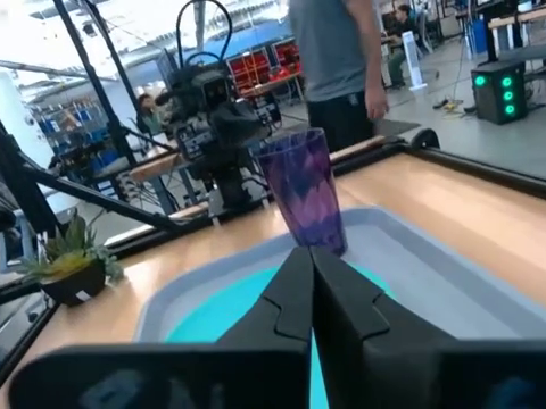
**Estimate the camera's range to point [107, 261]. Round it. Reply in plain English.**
It's 64cm away.

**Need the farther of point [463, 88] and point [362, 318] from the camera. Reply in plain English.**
Point [463, 88] is more distant.

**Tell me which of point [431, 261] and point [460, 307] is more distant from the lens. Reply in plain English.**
That's point [431, 261].

